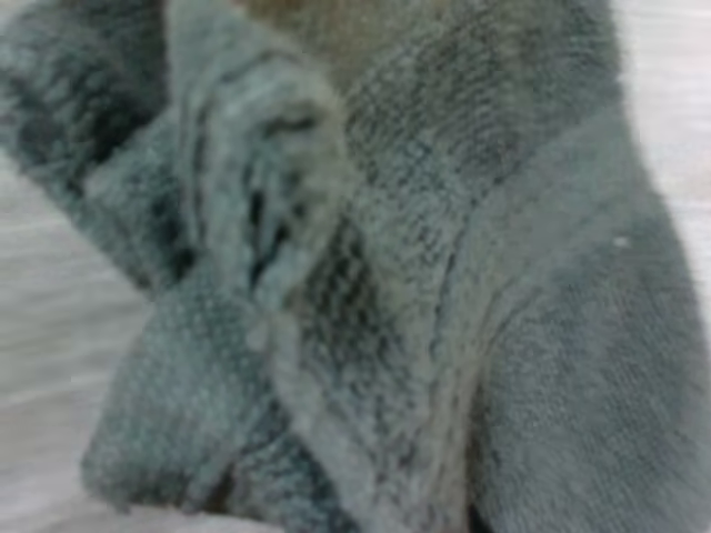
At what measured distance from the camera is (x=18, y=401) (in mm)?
102

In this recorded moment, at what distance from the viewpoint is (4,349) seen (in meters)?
0.100

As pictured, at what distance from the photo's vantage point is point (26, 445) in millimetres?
103

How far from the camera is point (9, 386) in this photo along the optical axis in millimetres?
101
